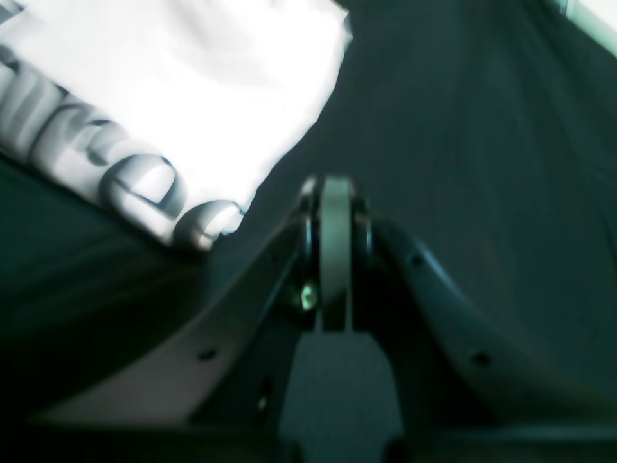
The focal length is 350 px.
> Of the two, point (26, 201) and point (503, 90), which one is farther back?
Probably point (503, 90).
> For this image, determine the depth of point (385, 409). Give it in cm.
Looks like 20.4 cm.
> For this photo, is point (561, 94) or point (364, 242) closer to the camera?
Looks like point (364, 242).
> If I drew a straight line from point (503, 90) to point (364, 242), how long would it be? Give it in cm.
They're about 32.3 cm apart.
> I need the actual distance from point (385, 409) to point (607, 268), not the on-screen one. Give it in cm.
Estimated: 24.3 cm.
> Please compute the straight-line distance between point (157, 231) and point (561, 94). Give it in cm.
About 40.2 cm apart.
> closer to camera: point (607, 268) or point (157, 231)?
Point (157, 231) is in front.
